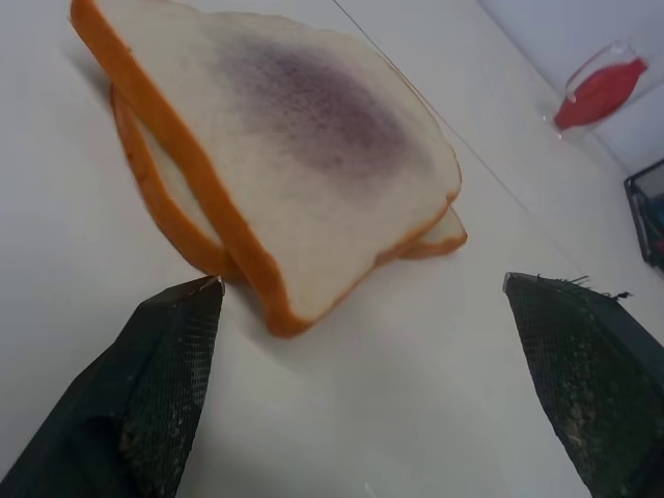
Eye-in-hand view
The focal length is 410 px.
Question: I need to know: is the spot at pixel 409,185 nearer the camera than the spot at pixel 321,387 is?
Answer: No.

Question: I need to know: is the spot at pixel 338,288 nearer the camera than the spot at pixel 620,47 is?
Answer: Yes.

Question: I need to know: is the spot at pixel 557,383 nearer the camera than the spot at pixel 370,26 is?
Answer: Yes.

Question: Report the depth value at the spot at pixel 392,123. (Unit: mm)
Answer: 174 mm.

Question: distance from the spot at pixel 557,383 to the spot at pixel 392,123 in mm?
Answer: 126 mm.

Question: If you measured straight from the spot at pixel 321,387 to the spot at pixel 409,185 with a ruler, what would you get in mm?
Answer: 81 mm.

